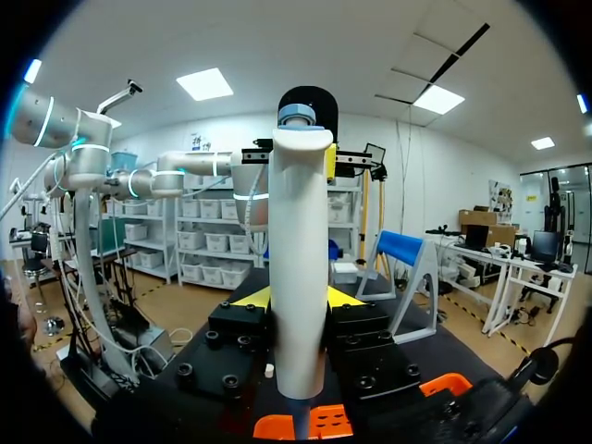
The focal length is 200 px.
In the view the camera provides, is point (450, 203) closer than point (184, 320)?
No

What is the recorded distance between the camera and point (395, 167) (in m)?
2.665

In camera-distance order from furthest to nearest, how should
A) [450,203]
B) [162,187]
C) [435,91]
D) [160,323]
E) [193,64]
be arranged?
[450,203] → [435,91] → [193,64] → [160,323] → [162,187]

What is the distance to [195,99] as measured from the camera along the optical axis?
209.5 centimetres

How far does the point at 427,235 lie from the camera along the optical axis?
7.370 feet

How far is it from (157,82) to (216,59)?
3.057 feet

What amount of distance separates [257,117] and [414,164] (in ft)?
8.510

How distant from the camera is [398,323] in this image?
367mm

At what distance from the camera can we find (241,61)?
59.70 inches

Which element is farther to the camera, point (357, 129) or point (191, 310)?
point (357, 129)

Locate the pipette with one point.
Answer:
[301, 278]

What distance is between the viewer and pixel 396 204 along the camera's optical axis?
2.662 m

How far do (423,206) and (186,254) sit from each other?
145.85 inches

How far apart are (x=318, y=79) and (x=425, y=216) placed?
252.9cm

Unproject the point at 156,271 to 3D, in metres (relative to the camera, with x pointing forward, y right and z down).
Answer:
(2.287, -2.166, 0.837)

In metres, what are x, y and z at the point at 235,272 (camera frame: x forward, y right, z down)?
(2.175, -0.769, 0.670)

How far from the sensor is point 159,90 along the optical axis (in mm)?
1691

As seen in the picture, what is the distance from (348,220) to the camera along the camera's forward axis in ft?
8.324
